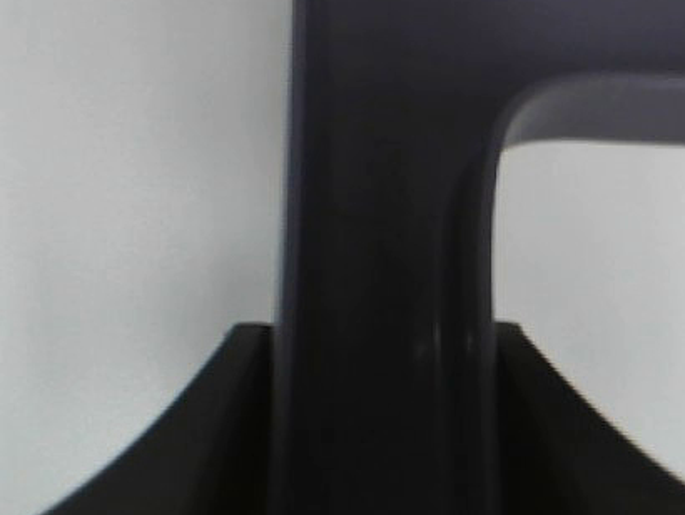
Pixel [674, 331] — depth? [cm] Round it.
24
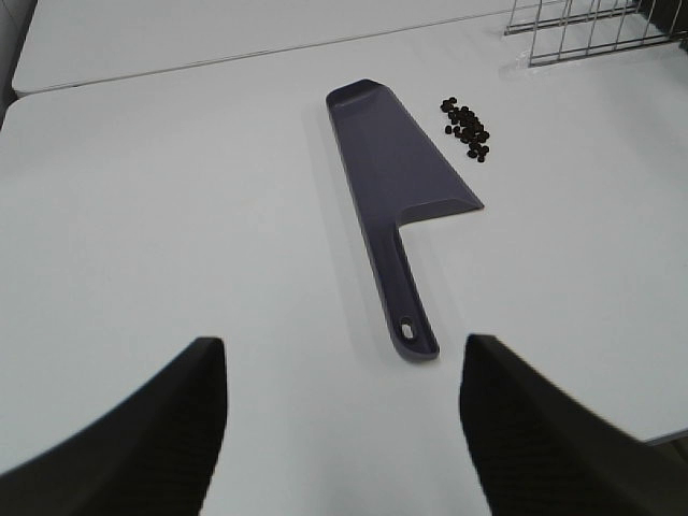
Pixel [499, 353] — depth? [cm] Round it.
11
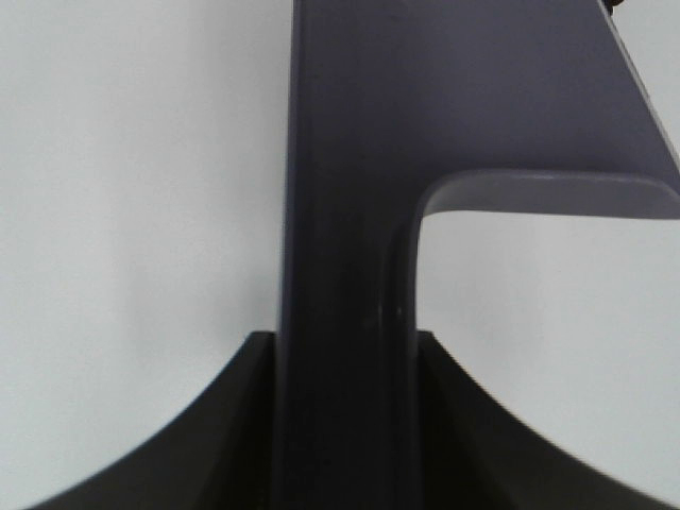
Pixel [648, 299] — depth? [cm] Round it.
24
